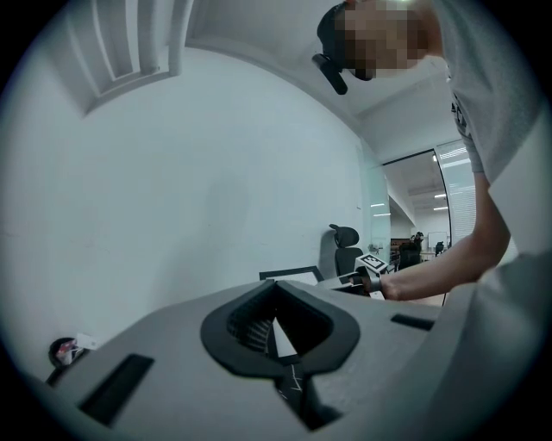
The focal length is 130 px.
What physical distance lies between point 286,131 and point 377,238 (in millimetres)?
1555

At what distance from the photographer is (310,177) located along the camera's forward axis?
2.983 feet

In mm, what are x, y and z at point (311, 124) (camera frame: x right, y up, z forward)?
(331, 857, 999)

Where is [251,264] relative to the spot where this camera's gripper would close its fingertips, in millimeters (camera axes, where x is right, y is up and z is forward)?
(-131, -185, 540)

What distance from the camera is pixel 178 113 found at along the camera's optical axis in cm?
49.2

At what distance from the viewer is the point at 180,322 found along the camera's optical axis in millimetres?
52

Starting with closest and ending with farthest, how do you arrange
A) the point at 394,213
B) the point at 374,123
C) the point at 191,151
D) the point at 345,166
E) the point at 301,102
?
1. the point at 191,151
2. the point at 301,102
3. the point at 345,166
4. the point at 374,123
5. the point at 394,213

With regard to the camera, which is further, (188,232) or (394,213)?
(394,213)

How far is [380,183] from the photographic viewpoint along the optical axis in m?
1.579

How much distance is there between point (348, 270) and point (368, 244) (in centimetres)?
77.4

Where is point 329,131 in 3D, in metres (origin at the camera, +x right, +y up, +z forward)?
(0.564, 0.908, 1.134)

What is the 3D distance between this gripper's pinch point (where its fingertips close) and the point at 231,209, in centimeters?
57.1

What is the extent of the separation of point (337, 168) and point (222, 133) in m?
1.012

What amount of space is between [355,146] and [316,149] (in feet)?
2.925

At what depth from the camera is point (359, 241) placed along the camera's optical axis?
1.201 meters

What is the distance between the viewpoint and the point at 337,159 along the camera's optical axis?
1.131m

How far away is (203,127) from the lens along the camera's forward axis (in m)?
0.565

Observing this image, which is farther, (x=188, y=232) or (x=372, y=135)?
(x=372, y=135)

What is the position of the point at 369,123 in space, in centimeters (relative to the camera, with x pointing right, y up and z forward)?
(188.9, 192.0, 191.0)

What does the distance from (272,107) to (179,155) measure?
75.1cm

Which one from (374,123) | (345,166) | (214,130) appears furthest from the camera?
(374,123)

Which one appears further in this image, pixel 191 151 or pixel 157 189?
pixel 191 151

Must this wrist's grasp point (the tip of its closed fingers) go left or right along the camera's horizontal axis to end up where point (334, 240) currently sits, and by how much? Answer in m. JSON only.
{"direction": "right", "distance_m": 0.470}

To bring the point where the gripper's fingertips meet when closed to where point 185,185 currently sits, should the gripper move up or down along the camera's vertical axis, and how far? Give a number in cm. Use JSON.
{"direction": "up", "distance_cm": 20.8}

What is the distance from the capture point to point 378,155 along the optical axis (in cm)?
180.4

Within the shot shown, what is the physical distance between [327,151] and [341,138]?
433 millimetres

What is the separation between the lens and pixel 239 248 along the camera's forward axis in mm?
629
